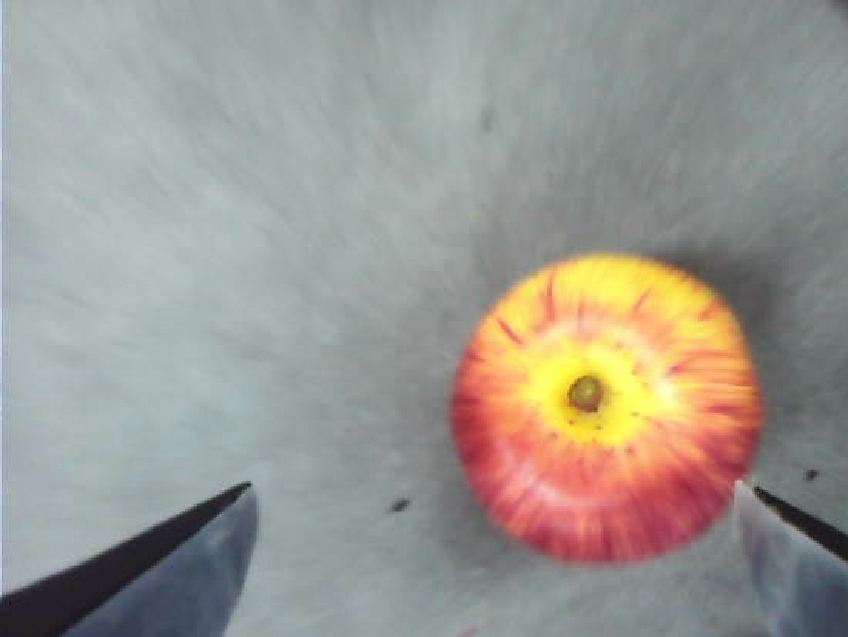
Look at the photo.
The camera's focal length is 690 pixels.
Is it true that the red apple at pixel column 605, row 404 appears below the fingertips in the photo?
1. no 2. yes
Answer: 1
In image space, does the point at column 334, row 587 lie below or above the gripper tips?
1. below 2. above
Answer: 1
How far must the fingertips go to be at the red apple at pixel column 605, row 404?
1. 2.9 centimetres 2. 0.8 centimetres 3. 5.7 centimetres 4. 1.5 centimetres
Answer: 1
